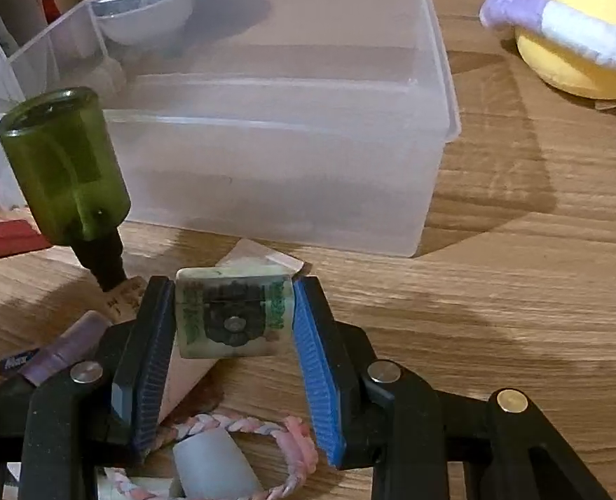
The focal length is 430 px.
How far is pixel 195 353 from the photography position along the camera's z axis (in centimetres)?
12.6

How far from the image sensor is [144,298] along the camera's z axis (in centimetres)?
10.3

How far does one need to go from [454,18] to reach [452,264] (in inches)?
10.89

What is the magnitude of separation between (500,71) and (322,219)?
8.39 inches

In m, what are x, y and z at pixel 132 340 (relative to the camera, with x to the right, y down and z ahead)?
(-0.037, 0.021, 0.088)

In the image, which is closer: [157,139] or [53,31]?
[157,139]

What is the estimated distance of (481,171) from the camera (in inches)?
8.90

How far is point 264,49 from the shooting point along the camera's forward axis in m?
0.282

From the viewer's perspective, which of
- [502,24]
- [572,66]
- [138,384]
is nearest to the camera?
[138,384]

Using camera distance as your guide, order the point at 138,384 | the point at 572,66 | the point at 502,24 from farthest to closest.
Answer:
the point at 502,24, the point at 572,66, the point at 138,384

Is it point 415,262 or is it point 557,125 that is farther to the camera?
point 557,125

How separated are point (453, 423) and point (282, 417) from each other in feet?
0.296

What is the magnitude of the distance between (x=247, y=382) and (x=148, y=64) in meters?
0.264

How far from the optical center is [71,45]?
25.7 cm

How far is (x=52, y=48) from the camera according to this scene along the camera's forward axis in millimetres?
238

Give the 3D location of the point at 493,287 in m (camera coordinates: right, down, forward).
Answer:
(0.084, 0.019, 0.182)

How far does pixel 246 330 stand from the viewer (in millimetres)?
125

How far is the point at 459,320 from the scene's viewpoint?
0.571 ft

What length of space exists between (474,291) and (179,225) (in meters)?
0.146

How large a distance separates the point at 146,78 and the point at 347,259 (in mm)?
233

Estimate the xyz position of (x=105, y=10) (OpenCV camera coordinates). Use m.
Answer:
(-0.150, -0.182, 0.266)

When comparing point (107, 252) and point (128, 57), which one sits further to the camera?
point (128, 57)

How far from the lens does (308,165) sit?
0.160 meters
